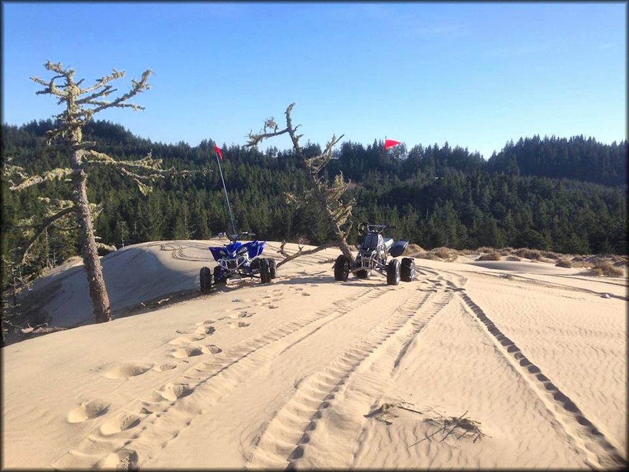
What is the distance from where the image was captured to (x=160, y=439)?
3.54 metres

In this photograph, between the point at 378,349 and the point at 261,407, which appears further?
the point at 378,349

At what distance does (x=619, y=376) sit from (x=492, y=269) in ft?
54.8

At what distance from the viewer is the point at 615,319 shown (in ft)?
25.3

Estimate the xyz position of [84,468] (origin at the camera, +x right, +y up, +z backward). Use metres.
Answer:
(-1.78, -1.79, -3.18)

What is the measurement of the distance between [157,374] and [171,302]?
27.7 feet

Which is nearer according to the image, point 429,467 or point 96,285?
point 429,467

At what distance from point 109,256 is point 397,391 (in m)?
27.8

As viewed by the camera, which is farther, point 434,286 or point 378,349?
point 434,286

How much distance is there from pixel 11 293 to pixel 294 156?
47.9ft

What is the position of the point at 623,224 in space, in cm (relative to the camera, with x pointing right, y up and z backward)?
(3495, 136, -4653)

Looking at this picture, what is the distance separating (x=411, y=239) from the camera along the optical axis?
56.4 m

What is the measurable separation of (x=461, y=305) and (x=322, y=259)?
40.1 feet

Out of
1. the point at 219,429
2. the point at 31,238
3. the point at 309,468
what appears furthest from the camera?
the point at 31,238

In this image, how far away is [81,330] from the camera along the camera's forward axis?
7730 mm

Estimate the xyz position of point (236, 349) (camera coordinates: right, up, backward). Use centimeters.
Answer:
(-113, -164, -596)

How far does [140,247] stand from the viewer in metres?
26.7

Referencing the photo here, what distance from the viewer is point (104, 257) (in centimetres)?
2828

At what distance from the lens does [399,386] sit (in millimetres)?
4590

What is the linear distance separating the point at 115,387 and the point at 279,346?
7.46ft

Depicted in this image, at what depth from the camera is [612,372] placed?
4961 millimetres

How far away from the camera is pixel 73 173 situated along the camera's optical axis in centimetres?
1004

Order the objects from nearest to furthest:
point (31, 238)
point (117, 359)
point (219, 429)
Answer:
point (219, 429) → point (117, 359) → point (31, 238)
